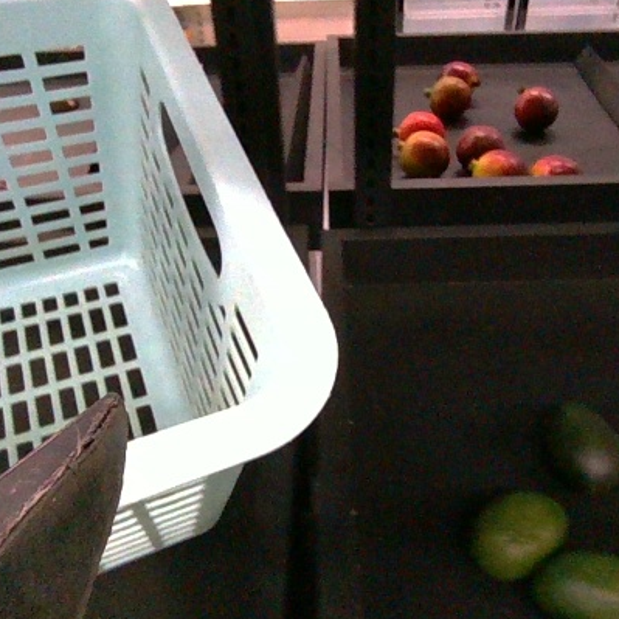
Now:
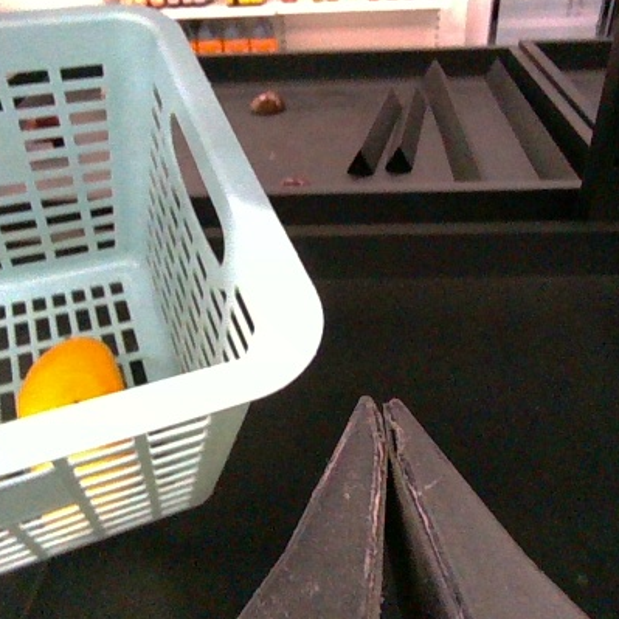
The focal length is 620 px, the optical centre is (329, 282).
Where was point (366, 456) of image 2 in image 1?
on the gripper
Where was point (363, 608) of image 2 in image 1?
on the gripper
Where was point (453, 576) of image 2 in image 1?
on the gripper
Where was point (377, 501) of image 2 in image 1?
on the gripper
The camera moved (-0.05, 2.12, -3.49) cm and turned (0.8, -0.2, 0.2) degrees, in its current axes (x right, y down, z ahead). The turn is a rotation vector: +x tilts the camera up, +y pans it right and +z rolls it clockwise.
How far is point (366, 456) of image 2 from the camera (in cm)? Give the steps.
Same point in image 1: it moves with the camera, so can't triangulate
Depth ≈ 8.2 cm
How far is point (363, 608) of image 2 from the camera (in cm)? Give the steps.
Same point in image 1: it moves with the camera, so can't triangulate
Depth ≈ 6.1 cm
